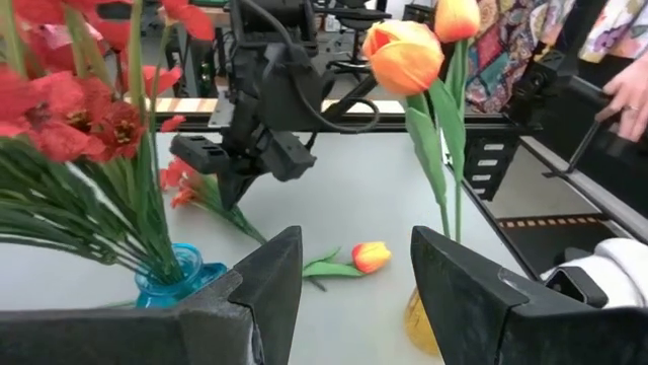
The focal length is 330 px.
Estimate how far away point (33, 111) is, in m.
0.098
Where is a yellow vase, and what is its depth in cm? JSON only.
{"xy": [417, 322], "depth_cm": 33.1}
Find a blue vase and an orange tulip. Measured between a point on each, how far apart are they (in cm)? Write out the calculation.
Blue vase: pixel (160, 295), depth ~ 22.8 cm
Orange tulip: pixel (401, 47), depth ~ 15.1 cm
Offset across the image ~ 20.7 cm
Depth offset = 22.8 - 15.1 = 7.7 cm
Total distance = sqrt(offset across the image**2 + depth offset**2) = sqrt(20.7**2 + 7.7**2) = 22.1 cm
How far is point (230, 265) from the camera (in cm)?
40.1
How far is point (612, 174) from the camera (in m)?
1.981
